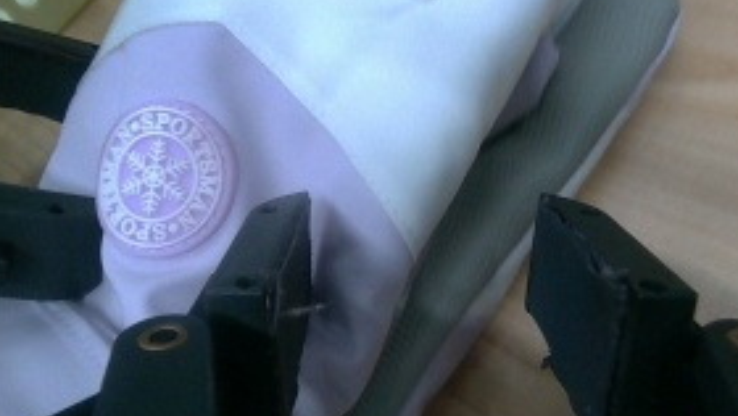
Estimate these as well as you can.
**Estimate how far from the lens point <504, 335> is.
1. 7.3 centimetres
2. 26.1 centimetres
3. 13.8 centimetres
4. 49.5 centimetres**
3. 13.8 centimetres

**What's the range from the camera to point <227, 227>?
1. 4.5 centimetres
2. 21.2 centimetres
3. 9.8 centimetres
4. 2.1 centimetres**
3. 9.8 centimetres

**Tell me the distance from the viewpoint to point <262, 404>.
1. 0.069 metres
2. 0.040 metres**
1. 0.069 metres

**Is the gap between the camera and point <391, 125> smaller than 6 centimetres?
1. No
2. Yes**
1. No

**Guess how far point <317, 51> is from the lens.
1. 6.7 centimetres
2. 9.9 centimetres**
2. 9.9 centimetres

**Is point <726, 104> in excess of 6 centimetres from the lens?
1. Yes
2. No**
1. Yes

